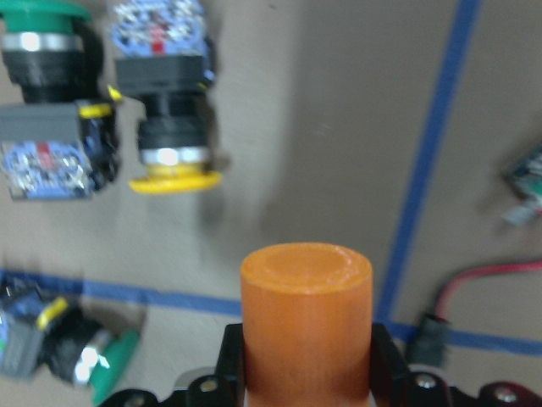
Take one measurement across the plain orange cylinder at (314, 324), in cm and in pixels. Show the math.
Physical size ≈ 3.9 cm
Opposite edges: (243, 324), (371, 324)
Apparent size = 371 - 243 = 128 px
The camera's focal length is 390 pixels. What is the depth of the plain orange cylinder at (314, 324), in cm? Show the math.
Depth = focal length × physical size / apparent size = 390 × 3.9 / 128 = 11.9 cm
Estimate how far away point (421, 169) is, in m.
0.20
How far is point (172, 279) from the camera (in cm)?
20.9
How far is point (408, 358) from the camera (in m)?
0.21
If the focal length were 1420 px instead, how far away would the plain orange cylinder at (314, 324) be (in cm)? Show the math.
Depth = focal length × physical size / apparent size = 1420 × 3.9 / 128 = 43.3 cm
